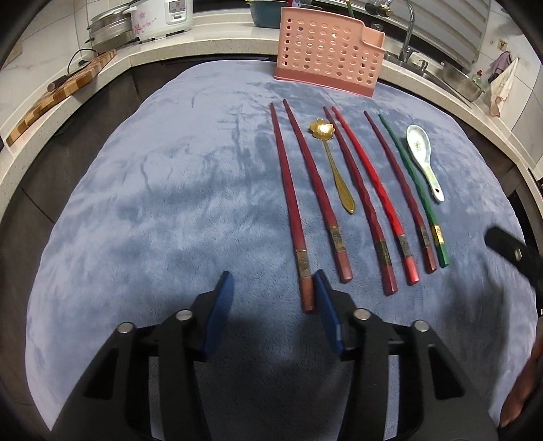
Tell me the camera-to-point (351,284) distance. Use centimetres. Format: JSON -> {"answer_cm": 12.4}
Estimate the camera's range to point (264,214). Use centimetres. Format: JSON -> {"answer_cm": 14.8}
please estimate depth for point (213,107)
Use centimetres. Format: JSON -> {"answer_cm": 23.2}
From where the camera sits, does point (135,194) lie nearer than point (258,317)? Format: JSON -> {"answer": false}
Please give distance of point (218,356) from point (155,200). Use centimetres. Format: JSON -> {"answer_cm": 12.2}
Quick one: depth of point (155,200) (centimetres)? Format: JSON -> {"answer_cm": 14.7}
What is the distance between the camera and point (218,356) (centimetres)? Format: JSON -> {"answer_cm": 9.5}
